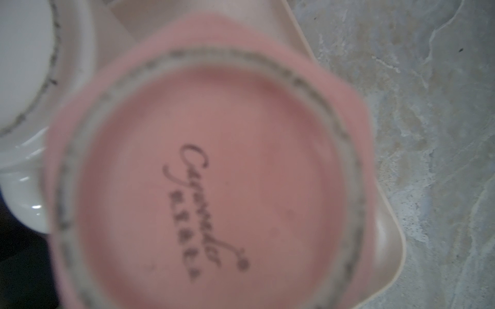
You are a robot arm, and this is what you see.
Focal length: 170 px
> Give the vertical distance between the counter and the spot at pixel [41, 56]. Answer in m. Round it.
about 0.08 m
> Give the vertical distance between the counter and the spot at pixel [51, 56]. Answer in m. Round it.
about 0.08 m
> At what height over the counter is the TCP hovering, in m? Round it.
about 0.05 m
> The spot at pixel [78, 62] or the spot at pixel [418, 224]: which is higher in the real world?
the spot at pixel [78, 62]
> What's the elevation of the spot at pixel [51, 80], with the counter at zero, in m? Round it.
about 0.08 m
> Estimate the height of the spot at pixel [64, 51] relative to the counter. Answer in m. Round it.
about 0.08 m
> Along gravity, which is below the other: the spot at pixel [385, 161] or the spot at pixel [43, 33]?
the spot at pixel [385, 161]
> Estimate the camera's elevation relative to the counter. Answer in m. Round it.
about 0.14 m
